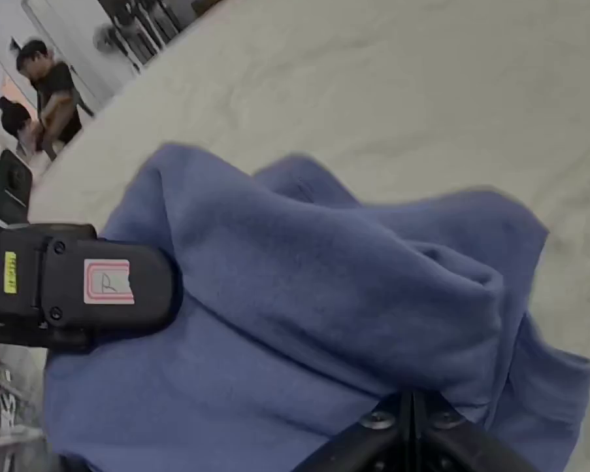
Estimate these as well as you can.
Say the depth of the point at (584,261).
Approximately 9.9 cm.
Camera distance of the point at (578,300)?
Approximately 9.6 cm.
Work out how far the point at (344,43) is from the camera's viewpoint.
Approximately 32.3 cm.
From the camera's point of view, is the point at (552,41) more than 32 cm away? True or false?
False.
